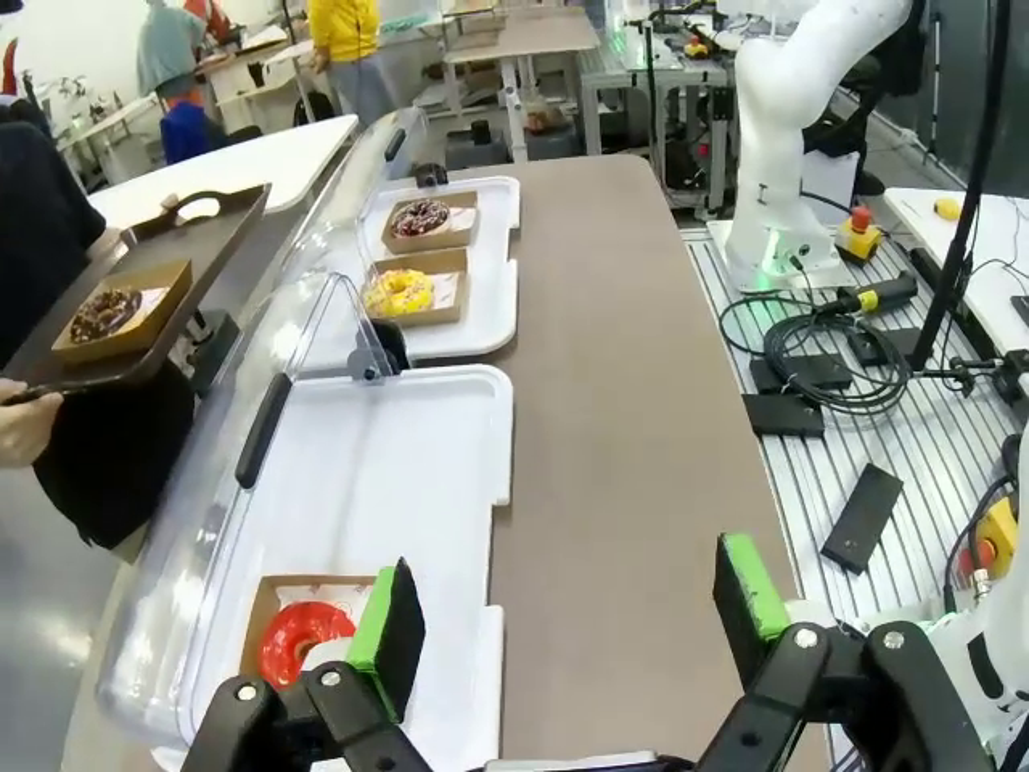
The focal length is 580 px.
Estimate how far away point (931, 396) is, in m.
0.71
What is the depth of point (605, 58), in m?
2.21
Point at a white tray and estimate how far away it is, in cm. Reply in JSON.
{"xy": [383, 470], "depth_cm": 57.1}
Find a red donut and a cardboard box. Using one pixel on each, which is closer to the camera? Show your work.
Red donut: at (309, 623), depth ~ 43.0 cm
Cardboard box: at (455, 232), depth ~ 83.8 cm
Compare the depths: 43.0 < 83.8
Answer: red donut
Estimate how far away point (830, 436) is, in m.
0.70
